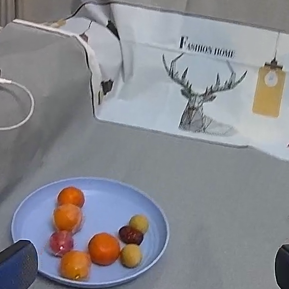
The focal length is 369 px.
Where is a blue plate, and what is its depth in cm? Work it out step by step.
Location: (154, 218)
Edges: (10, 223), (167, 242)
Apparent span = sqrt((167 - 10)^2 + (242 - 223)^2) = 158 px
Actual span: about 19.9 cm
Depth = focal length * actual span / apparent span = 369 * 19.9 / 158 = 46.5 cm
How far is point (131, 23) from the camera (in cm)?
79.3
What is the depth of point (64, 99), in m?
0.62
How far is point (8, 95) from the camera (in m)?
0.48
